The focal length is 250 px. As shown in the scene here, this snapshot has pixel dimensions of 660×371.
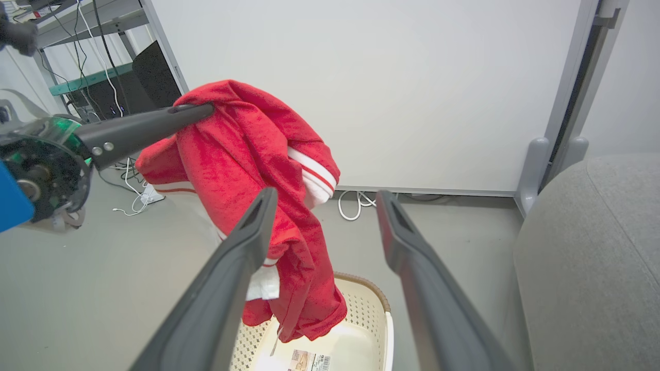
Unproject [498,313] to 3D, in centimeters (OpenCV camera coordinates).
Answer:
(35.8, 27.2, 50.9)

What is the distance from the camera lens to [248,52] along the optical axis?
0.655 meters

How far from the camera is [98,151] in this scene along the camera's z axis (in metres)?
0.131

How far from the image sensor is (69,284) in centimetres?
78.6

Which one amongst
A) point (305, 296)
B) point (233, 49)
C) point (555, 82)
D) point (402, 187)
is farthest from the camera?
point (402, 187)

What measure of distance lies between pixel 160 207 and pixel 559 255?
126.9 cm

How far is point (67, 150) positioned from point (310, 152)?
5.78 inches

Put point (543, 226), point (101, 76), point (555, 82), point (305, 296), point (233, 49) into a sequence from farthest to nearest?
point (101, 76) → point (233, 49) → point (555, 82) → point (543, 226) → point (305, 296)

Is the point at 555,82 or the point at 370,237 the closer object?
the point at 555,82

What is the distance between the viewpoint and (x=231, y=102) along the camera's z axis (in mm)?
173

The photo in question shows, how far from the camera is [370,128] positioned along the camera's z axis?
683 mm

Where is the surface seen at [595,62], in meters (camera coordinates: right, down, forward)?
(0.535, -0.242, 0.464)

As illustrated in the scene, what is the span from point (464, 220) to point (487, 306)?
0.265m

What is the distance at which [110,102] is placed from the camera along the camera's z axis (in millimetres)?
1404

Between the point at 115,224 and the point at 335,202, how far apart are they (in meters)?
0.927

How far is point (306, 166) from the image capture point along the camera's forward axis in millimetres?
208

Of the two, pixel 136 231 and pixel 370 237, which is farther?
pixel 136 231

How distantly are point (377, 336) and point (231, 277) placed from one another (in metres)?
0.474

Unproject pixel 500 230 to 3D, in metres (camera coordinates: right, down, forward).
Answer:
(0.476, 0.129, 0.679)

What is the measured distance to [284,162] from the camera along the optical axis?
0.612ft

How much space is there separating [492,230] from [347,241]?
40.3 centimetres

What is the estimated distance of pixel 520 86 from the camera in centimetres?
52.9

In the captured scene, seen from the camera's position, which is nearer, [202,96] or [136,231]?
[202,96]
